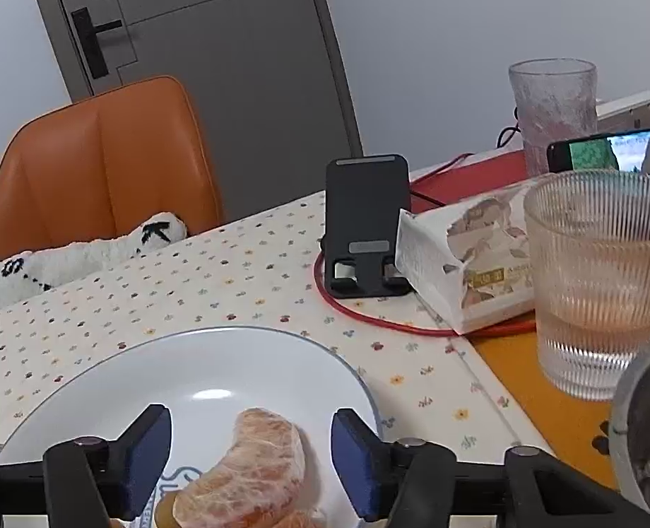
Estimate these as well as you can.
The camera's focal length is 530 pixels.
**Find the depth of the surface at column 453, row 396. In cm, please. Return JSON.**
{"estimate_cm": 26.7}

**Find the depth of the surface at column 592, row 460. In cm, please. Return JSON.**
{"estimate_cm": 21.5}

**Find the depth of the surface at column 201, row 255. In cm, please. Return JSON.**
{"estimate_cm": 49.5}

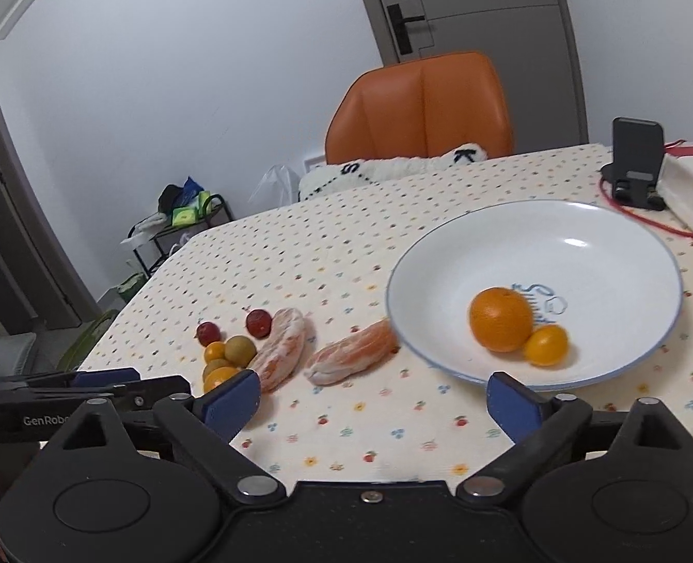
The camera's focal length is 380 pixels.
**Find the depth of the surface at column 384, row 262. In cm, please. Return JSON.**
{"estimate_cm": 37.4}

**Find the depth of the surface at column 45, row 325. In cm, please. Return JSON.**
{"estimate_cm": 262.0}

**Find the depth of the surface at column 482, row 431. In cm, please. Return JSON.**
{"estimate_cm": 19.2}

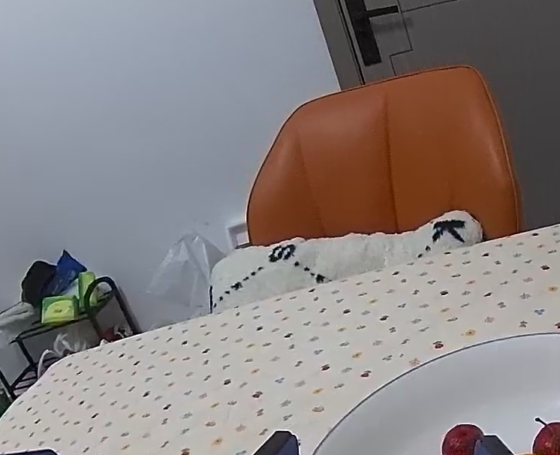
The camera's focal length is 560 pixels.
**Find the depth of the surface at column 259, row 381. In cm, please. Return JSON.**
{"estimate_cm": 42.6}

**Find the depth of the surface at column 224, row 155. In cm, please. Return JSON.**
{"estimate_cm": 181.3}

**Find the depth of the surface at column 183, row 106. In cm, please. Return JSON.**
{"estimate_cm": 178.2}

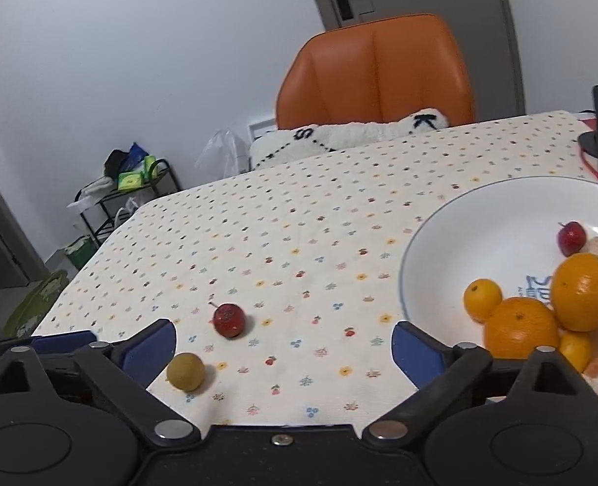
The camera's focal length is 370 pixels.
**Find the depth of the surface at column 255, row 83. In cm, please. Return JSON.**
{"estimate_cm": 160.2}

**Find the depth of the surface at column 561, row 287. In cm, please. Return JSON.**
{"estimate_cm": 14.5}

**Find the depth of the surface at column 446, row 232. In cm, please. Return JSON.**
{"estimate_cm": 24.2}

